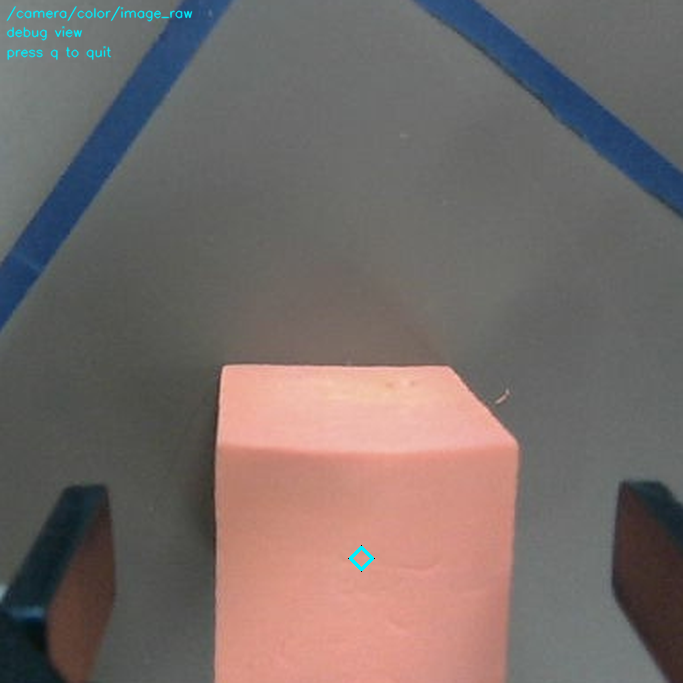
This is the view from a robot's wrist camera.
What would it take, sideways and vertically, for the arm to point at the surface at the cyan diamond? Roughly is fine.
right by 0 centimetres, down by 2 centimetres
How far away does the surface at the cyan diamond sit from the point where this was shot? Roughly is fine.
18 centimetres
